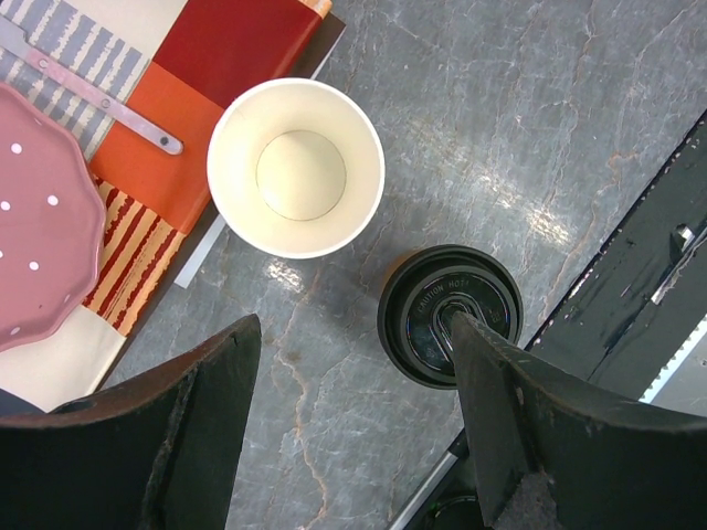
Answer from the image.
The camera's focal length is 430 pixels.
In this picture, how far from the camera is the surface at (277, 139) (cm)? Its depth is about 29.3 centimeters.
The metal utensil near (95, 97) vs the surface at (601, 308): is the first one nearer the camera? Yes
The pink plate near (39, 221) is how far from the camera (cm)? Around 30.8 centimeters.
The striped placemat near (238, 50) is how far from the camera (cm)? Approximately 30.6 centimeters.
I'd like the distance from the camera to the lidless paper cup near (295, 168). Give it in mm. Roughly 299 millimeters from the viewpoint.
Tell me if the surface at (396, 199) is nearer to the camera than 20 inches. Yes
